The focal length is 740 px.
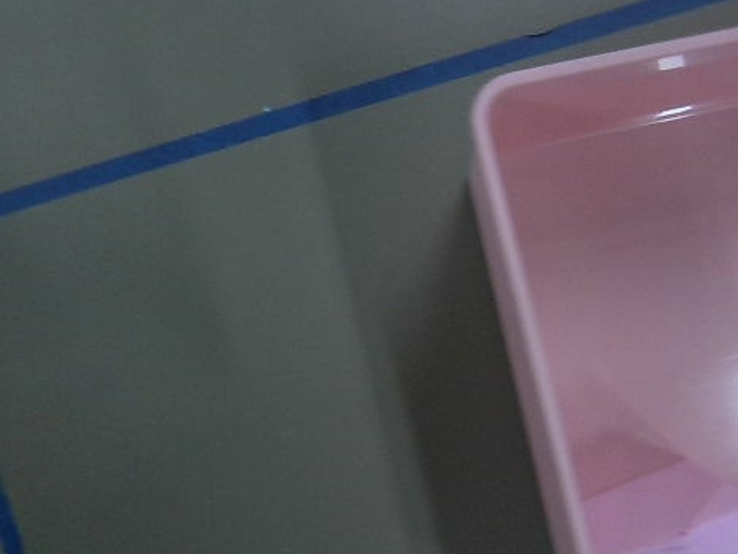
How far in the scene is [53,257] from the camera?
341 mm

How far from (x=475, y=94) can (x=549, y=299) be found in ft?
0.318

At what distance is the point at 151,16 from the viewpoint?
1.106 feet

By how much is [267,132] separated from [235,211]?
3.9 cm

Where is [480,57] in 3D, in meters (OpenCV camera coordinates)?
(0.049, -0.098, 0.331)

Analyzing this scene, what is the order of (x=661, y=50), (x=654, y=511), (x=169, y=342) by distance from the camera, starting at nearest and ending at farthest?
(x=661, y=50)
(x=654, y=511)
(x=169, y=342)

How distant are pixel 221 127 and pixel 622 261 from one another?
0.622 ft

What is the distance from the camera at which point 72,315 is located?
34.1 cm

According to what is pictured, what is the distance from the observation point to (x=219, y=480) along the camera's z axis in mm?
339

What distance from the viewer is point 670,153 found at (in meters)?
0.325

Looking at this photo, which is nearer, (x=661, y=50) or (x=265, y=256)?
(x=661, y=50)

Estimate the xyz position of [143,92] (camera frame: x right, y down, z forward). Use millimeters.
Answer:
(-103, -84, 337)

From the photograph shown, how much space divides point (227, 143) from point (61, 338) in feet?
0.394

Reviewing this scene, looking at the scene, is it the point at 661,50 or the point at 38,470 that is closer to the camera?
the point at 661,50

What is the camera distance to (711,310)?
1.066ft

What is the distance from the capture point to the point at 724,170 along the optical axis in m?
0.324

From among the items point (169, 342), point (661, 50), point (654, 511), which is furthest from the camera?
point (169, 342)

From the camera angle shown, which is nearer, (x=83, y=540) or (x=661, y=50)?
(x=661, y=50)

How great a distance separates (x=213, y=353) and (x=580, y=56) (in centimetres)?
21.1

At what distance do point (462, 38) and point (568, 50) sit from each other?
4.7 cm

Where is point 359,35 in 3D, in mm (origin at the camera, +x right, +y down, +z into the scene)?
(-4, -109, 335)

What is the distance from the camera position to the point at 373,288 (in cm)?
33.5

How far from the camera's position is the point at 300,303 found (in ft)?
1.102
